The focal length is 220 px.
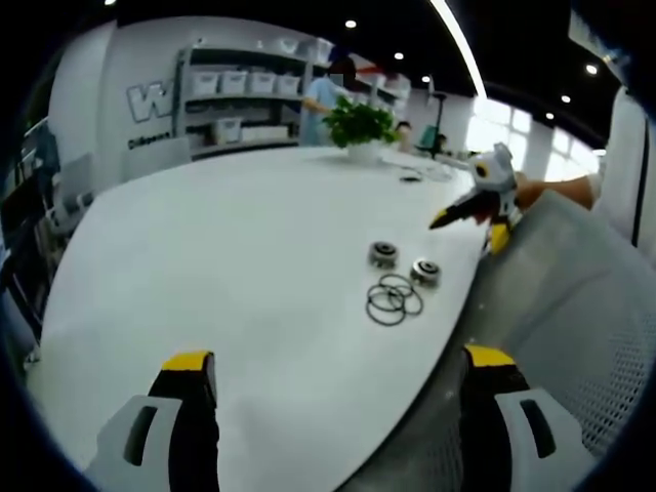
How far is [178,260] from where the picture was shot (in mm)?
249

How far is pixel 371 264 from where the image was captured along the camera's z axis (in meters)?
0.291

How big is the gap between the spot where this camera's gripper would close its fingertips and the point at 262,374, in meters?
0.079

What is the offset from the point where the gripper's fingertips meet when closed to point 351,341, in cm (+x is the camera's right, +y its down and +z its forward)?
(1.2, 2.4, 7.1)

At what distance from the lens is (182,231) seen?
12.39 inches

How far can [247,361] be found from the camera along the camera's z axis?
15.6cm

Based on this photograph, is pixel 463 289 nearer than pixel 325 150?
Yes

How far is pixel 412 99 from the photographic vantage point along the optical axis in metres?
4.115

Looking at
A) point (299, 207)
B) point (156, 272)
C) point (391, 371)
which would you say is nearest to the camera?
point (391, 371)

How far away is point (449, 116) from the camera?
392.7 centimetres

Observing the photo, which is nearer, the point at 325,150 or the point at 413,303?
the point at 413,303

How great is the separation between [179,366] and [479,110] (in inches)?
228.15

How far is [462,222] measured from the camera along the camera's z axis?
47.8cm

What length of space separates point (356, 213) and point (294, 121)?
2.976 metres

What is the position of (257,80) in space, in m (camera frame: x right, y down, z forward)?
(-0.776, -1.750, 1.625)

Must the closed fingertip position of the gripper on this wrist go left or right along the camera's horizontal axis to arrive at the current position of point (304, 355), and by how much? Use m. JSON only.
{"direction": "left", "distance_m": 0.028}

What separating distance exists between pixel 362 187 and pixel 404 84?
4.555 m

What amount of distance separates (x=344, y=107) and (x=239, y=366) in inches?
39.72

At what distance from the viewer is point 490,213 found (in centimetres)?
31.7

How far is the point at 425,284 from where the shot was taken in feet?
0.846

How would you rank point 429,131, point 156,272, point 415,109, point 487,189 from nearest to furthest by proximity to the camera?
point 156,272 → point 487,189 → point 429,131 → point 415,109

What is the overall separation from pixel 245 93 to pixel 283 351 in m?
2.348

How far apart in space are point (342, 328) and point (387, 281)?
95 mm

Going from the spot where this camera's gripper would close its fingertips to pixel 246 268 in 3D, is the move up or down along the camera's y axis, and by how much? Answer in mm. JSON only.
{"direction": "up", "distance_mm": 38}

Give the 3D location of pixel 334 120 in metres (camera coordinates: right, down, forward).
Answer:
(0.005, -0.561, 0.815)

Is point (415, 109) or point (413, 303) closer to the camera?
point (413, 303)

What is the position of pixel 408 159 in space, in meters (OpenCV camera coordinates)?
(0.527, -0.648, 1.378)
